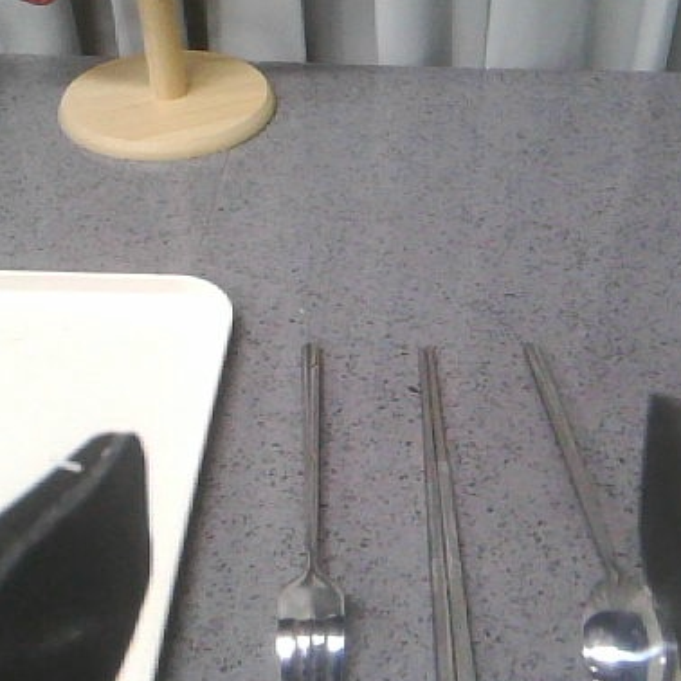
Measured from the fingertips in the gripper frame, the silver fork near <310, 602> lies three centimetres left, seventeen centimetres down and seventeen centimetres forward.
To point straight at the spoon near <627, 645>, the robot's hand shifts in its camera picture down.
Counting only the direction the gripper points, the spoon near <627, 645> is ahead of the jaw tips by sixteen centimetres.
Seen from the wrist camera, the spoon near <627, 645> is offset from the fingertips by nine centimetres right.
